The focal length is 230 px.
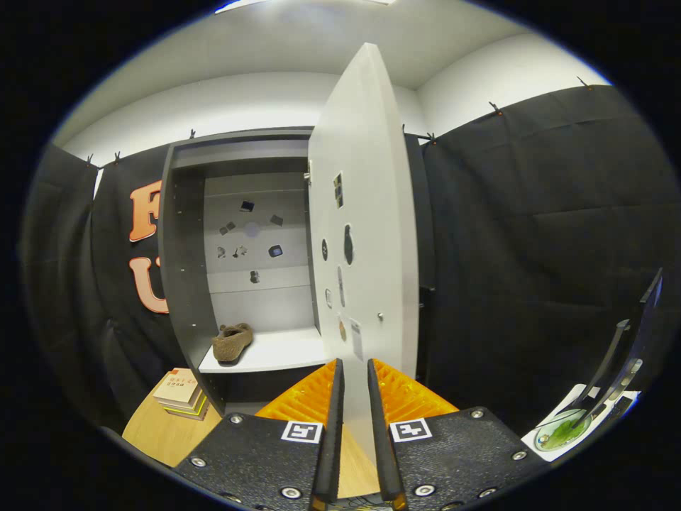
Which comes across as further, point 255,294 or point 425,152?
point 425,152

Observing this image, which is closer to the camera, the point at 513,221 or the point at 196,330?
the point at 196,330

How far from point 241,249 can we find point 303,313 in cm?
32.0

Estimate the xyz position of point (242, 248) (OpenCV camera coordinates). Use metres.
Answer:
(-0.318, -0.027, 0.712)

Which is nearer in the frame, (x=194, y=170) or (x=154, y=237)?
(x=194, y=170)

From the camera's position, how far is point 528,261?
2.218ft

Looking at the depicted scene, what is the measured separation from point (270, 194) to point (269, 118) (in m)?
0.614

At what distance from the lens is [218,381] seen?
512 mm

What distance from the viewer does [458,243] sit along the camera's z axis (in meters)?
1.030

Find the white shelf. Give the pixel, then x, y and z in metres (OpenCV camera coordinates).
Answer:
[274, 351], at (-0.176, 0.287, 0.547)

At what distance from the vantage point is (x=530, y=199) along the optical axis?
634 mm

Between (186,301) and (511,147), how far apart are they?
1.254 m

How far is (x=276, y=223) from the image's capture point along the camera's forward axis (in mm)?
744

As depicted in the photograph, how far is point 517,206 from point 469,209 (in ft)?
0.865

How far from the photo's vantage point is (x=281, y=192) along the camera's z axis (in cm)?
74.9

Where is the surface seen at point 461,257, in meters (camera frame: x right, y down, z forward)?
(0.583, 0.009, 1.017)

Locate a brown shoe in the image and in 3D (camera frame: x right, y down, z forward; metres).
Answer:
[232, 342], at (-0.257, 0.230, 0.469)

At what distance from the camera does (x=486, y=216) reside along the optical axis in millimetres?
861

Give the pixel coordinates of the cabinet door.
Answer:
(363,234)

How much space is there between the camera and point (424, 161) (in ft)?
3.789

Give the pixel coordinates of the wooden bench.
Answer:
(164,433)

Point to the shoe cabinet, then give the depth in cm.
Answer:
(182,270), 47.4 cm
